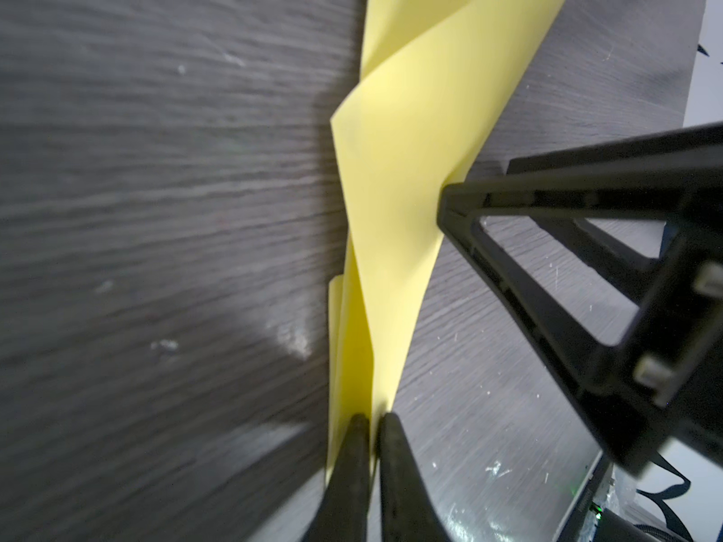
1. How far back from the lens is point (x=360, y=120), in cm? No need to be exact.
The camera is 7 centimeters from point (x=360, y=120).
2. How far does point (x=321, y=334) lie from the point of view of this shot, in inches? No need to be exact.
Around 3 inches.
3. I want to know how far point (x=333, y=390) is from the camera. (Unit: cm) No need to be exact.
About 9 centimeters from the camera.
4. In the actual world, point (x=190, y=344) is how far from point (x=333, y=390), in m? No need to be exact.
It's about 0.04 meters.
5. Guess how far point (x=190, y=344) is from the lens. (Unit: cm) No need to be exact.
Roughly 6 centimeters from the viewpoint.
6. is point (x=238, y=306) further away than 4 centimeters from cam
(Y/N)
Y
